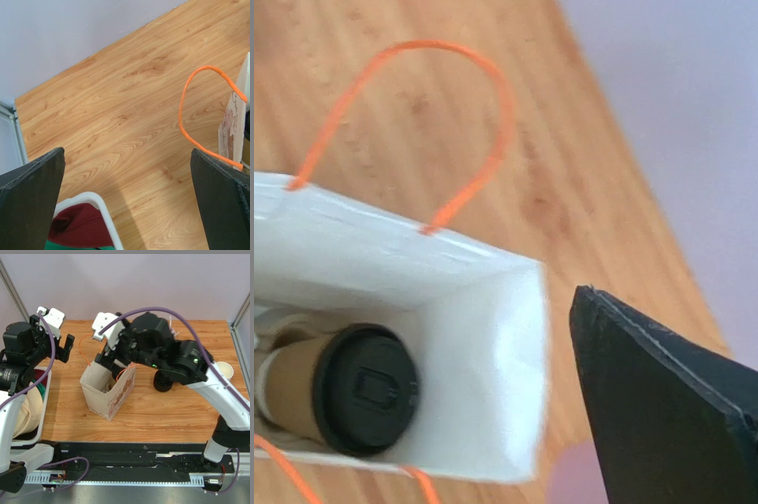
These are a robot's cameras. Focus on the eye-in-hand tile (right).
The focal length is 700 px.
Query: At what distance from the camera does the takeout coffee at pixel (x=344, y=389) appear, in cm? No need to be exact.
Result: About 44 cm.
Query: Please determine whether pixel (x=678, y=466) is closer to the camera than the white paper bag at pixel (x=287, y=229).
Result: Yes.
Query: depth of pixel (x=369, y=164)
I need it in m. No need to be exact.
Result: About 0.65 m.
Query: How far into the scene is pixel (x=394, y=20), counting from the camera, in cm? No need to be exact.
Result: About 71 cm.
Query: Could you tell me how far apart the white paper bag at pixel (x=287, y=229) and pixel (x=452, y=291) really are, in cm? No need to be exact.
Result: About 12 cm.
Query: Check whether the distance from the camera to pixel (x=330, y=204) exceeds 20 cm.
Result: Yes.
